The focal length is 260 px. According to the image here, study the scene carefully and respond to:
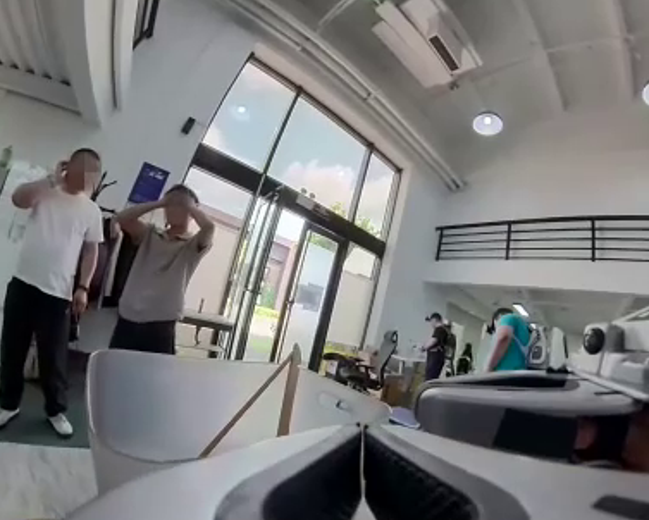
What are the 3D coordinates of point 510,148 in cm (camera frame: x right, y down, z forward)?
(390.2, -253.8, 463.4)

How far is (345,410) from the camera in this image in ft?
1.206

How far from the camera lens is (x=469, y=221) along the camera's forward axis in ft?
16.544

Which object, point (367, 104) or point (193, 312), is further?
point (367, 104)

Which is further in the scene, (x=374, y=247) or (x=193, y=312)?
(x=374, y=247)

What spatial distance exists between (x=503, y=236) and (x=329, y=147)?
3659 millimetres

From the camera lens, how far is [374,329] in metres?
4.505

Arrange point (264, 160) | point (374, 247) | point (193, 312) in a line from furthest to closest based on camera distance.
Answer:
point (374, 247) > point (264, 160) > point (193, 312)

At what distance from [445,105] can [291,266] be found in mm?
4663

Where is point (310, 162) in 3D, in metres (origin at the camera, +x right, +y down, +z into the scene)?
(-0.237, -1.573, 4.147)

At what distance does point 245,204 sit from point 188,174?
0.824 metres

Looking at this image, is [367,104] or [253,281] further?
[367,104]

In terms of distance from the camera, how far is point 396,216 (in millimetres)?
5075

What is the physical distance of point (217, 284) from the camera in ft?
10.567

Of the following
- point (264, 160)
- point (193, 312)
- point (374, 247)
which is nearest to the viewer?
point (193, 312)

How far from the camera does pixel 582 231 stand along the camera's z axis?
3.177m

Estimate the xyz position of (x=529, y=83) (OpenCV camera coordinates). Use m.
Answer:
(3.687, -3.508, 3.598)

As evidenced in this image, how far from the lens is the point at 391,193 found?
5.261 metres

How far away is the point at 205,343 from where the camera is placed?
117.90 inches

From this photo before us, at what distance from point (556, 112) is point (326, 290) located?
19.293 feet

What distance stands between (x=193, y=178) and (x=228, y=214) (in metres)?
0.636

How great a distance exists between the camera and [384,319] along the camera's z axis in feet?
15.073

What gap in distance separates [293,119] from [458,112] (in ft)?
11.745
